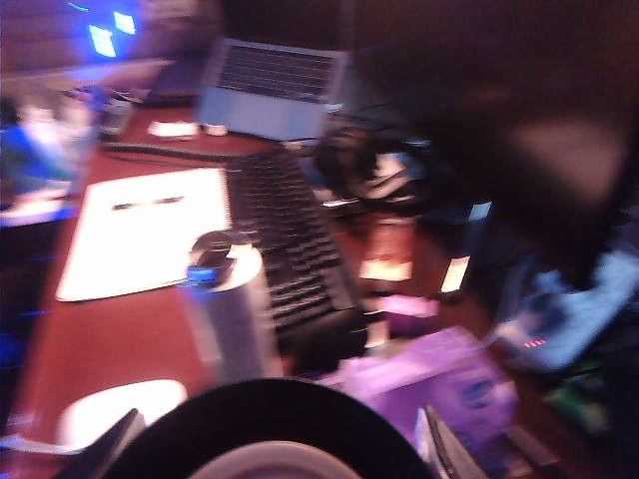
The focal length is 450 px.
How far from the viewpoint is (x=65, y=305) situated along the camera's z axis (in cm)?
61.6

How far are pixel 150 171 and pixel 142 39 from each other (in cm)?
60.6

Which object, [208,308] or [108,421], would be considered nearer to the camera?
[208,308]

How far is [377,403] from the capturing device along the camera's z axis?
0.385 metres

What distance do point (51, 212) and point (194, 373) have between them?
0.755 m

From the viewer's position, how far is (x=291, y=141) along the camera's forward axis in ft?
3.050

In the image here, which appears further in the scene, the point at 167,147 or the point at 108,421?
the point at 167,147

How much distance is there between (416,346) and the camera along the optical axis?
0.438 m

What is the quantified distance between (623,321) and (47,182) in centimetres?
120.2

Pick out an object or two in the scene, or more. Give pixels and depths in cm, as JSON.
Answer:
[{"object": "cap", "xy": [262, 429], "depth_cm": 8.7}, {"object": "keyboard", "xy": [284, 244], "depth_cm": 65.1}]

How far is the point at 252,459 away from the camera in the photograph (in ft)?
0.282

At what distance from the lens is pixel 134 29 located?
4.104ft

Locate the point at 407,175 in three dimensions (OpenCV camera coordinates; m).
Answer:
(0.138, -0.105, 0.757)

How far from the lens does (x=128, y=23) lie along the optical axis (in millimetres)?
1239

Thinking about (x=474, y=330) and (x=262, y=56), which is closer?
(x=474, y=330)

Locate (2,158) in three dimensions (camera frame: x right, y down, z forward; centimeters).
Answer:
(-72.0, -17.8, 101.5)

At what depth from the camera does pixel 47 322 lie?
59.3cm

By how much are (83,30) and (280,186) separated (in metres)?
0.858
